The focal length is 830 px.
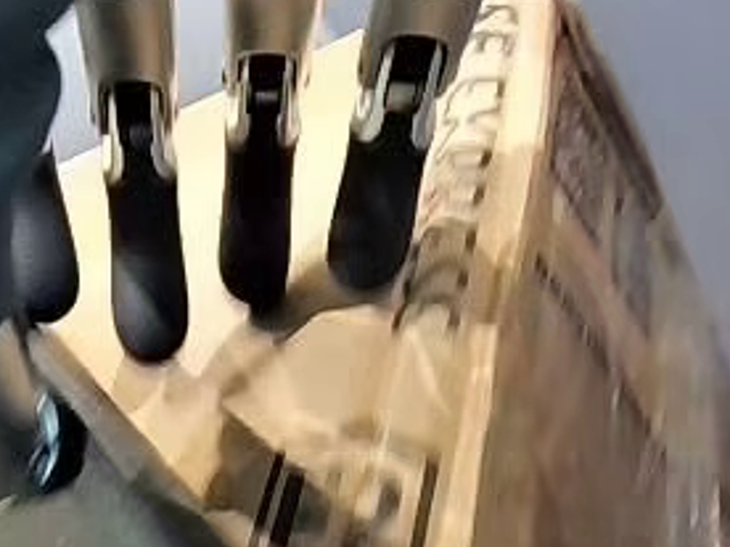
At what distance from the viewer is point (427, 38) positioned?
0.125 meters

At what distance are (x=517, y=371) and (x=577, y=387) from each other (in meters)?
0.025

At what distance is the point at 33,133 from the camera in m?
0.065

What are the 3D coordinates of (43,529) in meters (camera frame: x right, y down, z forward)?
(-0.052, 0.041, 0.128)

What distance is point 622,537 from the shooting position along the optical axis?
0.153m

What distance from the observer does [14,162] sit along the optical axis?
0.064 m

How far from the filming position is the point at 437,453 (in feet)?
0.372

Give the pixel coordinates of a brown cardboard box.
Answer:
(530,373)

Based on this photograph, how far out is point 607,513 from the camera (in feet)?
0.481

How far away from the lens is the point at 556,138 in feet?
0.530

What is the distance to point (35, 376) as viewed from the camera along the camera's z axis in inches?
3.43

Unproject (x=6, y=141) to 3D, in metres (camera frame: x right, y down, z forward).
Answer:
(-0.028, -0.011, 0.063)

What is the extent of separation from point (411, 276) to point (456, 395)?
29mm
